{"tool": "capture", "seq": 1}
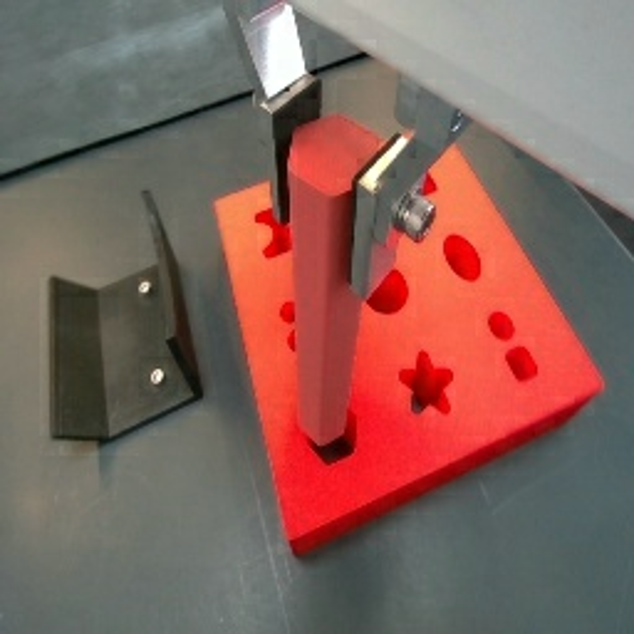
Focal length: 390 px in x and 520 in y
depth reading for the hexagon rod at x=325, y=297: 14.4 centimeters
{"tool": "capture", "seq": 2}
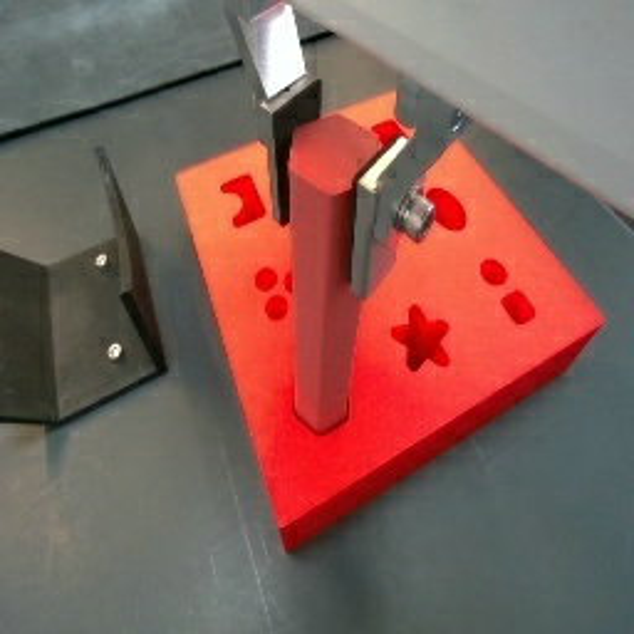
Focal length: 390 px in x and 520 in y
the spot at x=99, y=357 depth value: 28.7 centimeters
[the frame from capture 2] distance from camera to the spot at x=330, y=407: 20.0 centimeters
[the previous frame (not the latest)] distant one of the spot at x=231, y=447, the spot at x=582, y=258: the spot at x=582, y=258
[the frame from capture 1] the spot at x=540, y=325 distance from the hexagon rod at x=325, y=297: 21.5 centimeters
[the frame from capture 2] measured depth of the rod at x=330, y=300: 14.8 centimeters
